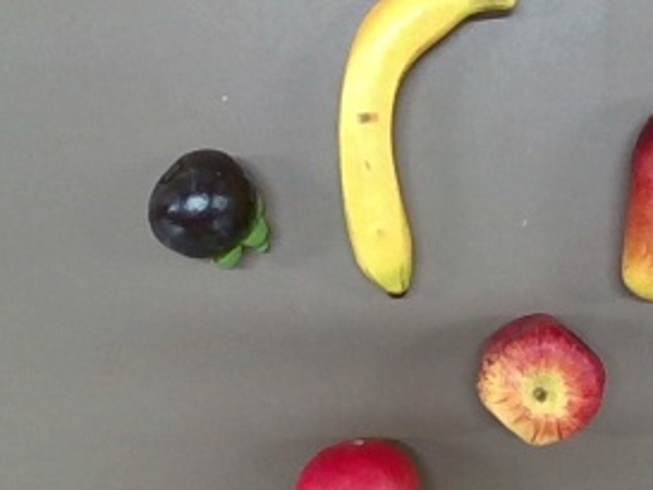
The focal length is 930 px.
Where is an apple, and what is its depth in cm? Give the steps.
Position in the image: (539, 378)
Opposite edges: (494, 335), (585, 426)
Span in pixels = √((585 − 494)² + (426 − 335)²) = 129 px
Real span ≈ 7.1 cm
Distance from the camera = focal length × real span ÷ span in pixels = 930 × 7.1 ÷ 129 = 51.2 cm
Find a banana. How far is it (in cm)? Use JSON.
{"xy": [371, 120], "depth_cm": 51.8}
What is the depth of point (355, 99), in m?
0.517
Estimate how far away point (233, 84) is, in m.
0.557
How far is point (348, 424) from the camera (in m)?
0.576
